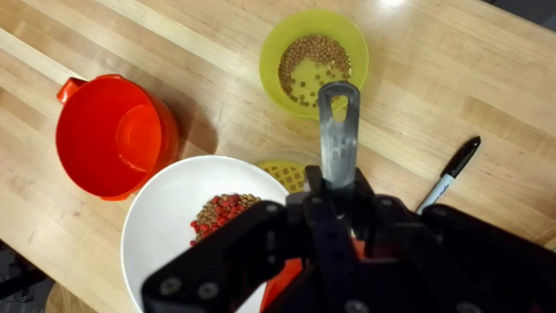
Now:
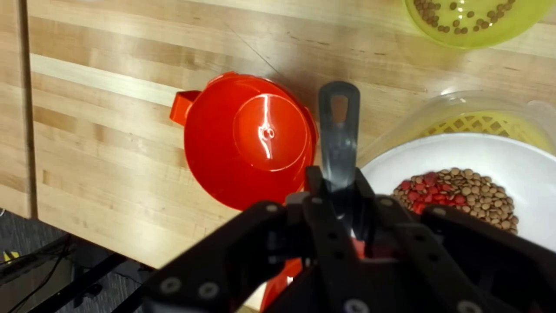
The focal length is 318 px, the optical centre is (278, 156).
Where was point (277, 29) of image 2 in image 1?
[179, 58]
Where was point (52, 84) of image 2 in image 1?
out of view
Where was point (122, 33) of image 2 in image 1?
[53, 18]
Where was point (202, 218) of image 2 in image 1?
[63, 200]
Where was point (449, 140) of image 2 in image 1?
[231, 163]
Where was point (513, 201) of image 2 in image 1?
hidden
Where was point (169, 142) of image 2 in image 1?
hidden
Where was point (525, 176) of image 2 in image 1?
hidden
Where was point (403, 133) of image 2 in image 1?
hidden
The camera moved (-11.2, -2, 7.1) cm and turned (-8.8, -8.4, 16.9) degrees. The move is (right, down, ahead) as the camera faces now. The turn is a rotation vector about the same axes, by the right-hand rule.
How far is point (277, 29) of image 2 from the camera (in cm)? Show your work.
Same point in image 1: (179, 58)
Lens distortion: small
With the camera's turn undone = (179, 58) rotated by (8.8, 8.4, -16.9) degrees = (193, 35)
Disparity in x = 193 - 277 = -84 px
Pixels from centre = 193 - 278 = -85 px
Depth = (focal length * move right - pixels from centre * move ahead) / disparity = (318 * (-11.2) - (-85) * 7.1) / (-84) = (-3561.6 - (-603.5)) / (-84) = -2958.1 / (-84) = 35.2 cm
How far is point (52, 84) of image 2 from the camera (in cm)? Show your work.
Same point in image 1: out of view, so can't triangulate
Depth by eye ≈ 46.5 cm
